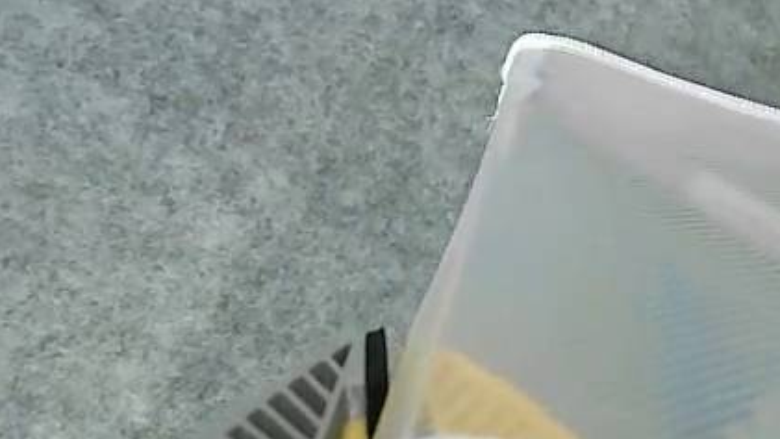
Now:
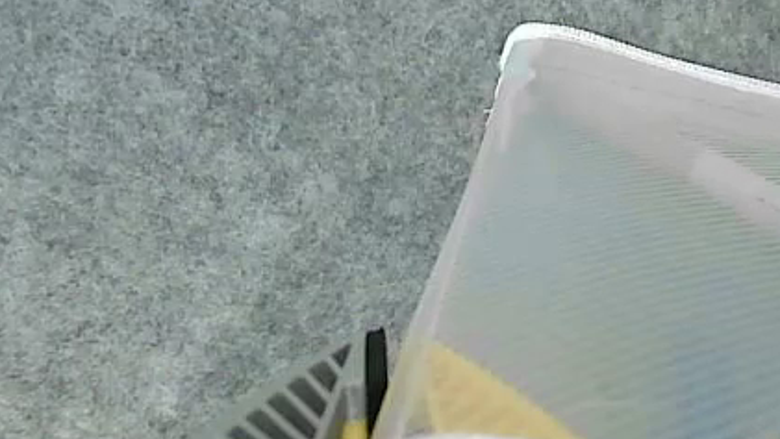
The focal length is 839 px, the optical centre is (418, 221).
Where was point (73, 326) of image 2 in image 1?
[36, 341]
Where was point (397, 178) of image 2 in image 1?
[348, 168]
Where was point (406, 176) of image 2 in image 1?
[357, 165]
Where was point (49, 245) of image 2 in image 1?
[4, 262]
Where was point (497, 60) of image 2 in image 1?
[436, 40]
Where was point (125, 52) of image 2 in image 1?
[61, 63]
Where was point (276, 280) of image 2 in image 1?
[236, 280]
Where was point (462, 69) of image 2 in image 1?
[403, 52]
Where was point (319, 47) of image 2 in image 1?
[256, 42]
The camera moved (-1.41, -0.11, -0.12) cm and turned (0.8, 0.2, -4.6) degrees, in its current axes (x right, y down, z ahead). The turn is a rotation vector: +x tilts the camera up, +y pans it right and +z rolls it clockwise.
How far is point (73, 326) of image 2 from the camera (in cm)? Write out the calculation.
Match in image 1: (36, 341)
Lens distortion: small
Corrected for the turn = (36, 341) rotated by (-0.8, -0.2, 4.6) degrees = (23, 322)
Shift in x = 23 − 73 = -50 px
Pixels from centre = 23 − 418 = -395 px
Depth = (focal length × move right − pixels from centre × move ahead) / shift = (839 × (-1.41) − (-395) × (-0.12)) / (-50) = (-1182.99 − 47.4) / (-50) = -1230.39 / (-50) = 24.6 cm
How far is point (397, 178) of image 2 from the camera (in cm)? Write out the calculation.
Match in image 1: (348, 168)
Lens distortion: small
Corrected for the turn = (348, 168) rotated by (-0.8, -0.2, 4.6) degrees = (349, 174)
Shift in x = 349 − 397 = -48 px
Pixels from centre = 349 − 418 = -69 px
Depth = (focal length × move right − pixels from centre × move ahead) / shift = (839 × (-1.41) − (-69) × (-0.12)) / (-48) = (-1182.99 − 8.28) / (-48) = -1191.27 / (-48) = 24.8 cm
